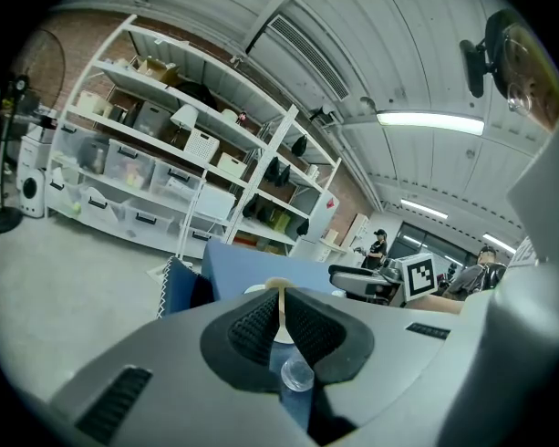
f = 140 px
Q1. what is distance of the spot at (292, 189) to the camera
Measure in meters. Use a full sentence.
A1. The spot at (292, 189) lies at roughly 2.285 meters from the camera.

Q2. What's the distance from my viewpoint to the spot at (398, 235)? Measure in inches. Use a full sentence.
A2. Measured from the camera, the spot at (398, 235) is 152.2 inches away.

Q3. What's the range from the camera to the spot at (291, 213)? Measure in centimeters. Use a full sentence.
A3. From the viewpoint of this photo, the spot at (291, 213) is 212.3 centimeters away.

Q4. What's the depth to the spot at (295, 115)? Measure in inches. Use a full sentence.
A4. The estimated depth of the spot at (295, 115) from the camera is 48.1 inches.

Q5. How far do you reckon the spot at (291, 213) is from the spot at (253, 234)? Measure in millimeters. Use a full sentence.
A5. Measured in 3D, the distance from the spot at (291, 213) to the spot at (253, 234) is 672 millimeters.

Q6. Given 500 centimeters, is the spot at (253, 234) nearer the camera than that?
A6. yep

